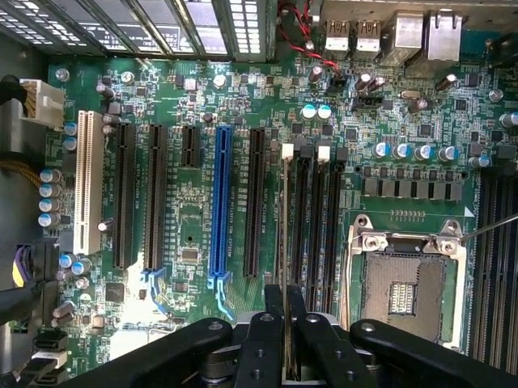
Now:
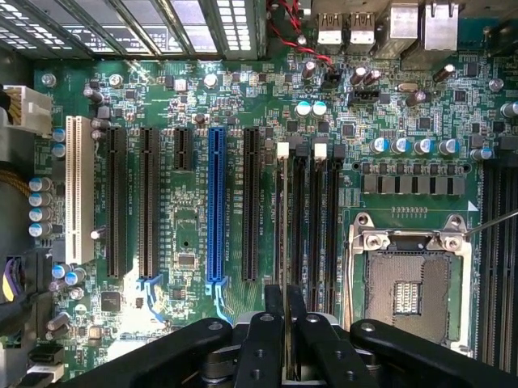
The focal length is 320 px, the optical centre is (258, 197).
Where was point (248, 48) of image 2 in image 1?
[258, 51]
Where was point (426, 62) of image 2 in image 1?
[429, 71]
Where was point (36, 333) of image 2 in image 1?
[42, 320]
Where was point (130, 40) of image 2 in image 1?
[143, 38]
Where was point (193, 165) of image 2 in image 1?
[199, 162]
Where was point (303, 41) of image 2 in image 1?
[311, 46]
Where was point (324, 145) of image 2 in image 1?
[327, 148]
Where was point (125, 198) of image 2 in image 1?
[132, 192]
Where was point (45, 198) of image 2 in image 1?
[55, 189]
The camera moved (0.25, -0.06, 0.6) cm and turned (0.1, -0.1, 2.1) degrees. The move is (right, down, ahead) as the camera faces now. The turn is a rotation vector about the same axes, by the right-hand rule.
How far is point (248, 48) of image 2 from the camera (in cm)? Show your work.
Same point in image 1: (258, 51)
Lens distortion: small
Without the rotation = (258, 51) rotated by (-0.1, 0.1, -2.1) degrees = (253, 52)
Shift in x = 253 - 248 = 5 px, too small to triangulate
Estimated depth ≈ 17.6 cm
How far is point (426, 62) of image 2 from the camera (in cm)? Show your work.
Same point in image 1: (429, 71)
Lens distortion: small
Without the rotation = (429, 71) rotated by (-0.1, 0.1, -2.1) degrees = (425, 65)
Shift in y = 65 - 62 = 3 px, too small to triangulate
Estimated depth ≈ 17.8 cm
